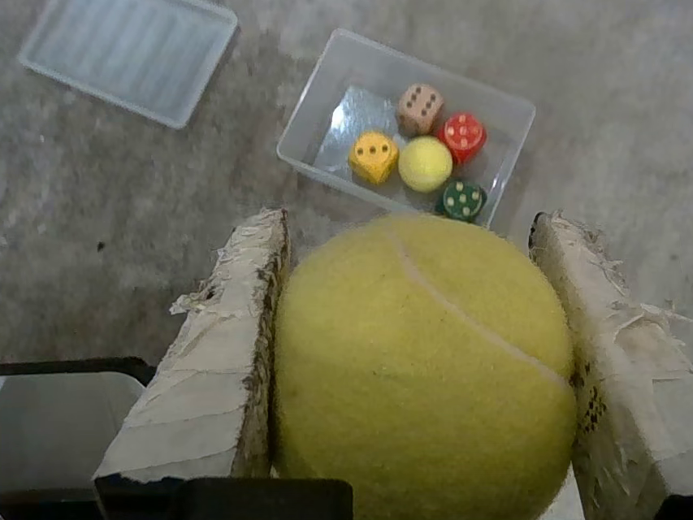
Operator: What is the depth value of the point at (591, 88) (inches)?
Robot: 26.4
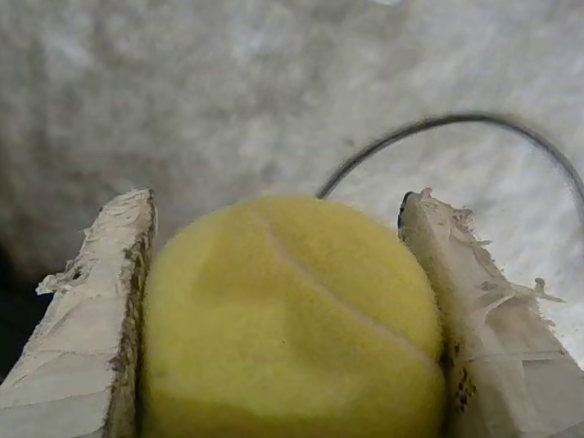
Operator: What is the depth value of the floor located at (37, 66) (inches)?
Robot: 17.3
